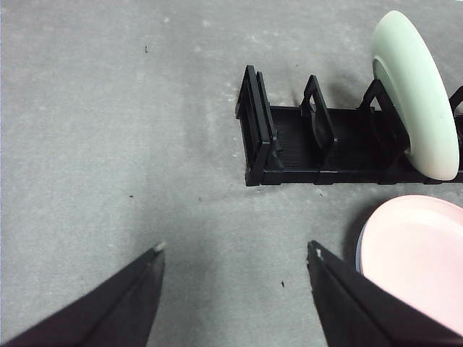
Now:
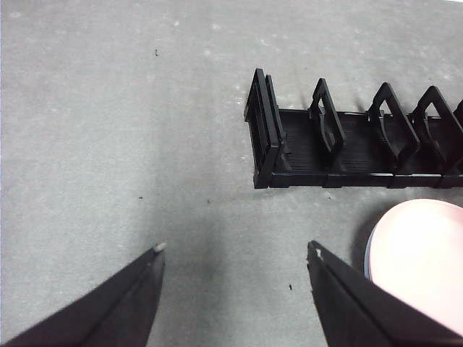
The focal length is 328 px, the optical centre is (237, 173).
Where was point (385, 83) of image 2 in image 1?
[375, 80]
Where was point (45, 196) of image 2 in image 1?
[33, 195]
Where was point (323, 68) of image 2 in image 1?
[314, 65]
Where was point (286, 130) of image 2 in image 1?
[277, 127]
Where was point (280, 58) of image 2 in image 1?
[271, 55]
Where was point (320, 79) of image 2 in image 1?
[311, 76]
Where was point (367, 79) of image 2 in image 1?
[358, 76]
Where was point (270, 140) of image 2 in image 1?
[261, 137]
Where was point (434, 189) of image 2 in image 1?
[424, 185]
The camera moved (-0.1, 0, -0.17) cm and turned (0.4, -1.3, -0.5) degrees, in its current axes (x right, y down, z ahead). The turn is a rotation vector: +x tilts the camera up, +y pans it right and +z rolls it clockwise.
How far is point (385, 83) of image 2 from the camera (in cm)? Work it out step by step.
Same point in image 1: (375, 80)
Lens distortion: small
Without the rotation = (375, 80) rotated by (-0.4, 1.3, 0.5) degrees = (384, 83)
Shift in x = 384 − 385 = -1 px, too small to triangulate
Estimated depth ≈ 41.4 cm
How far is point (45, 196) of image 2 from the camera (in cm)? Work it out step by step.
Same point in image 1: (33, 195)
Lens distortion: small
Without the rotation = (33, 195) rotated by (-0.4, 1.3, 0.5) degrees = (43, 195)
Shift in x = 43 − 45 = -2 px, too small to triangulate
Estimated depth ≈ 33.7 cm
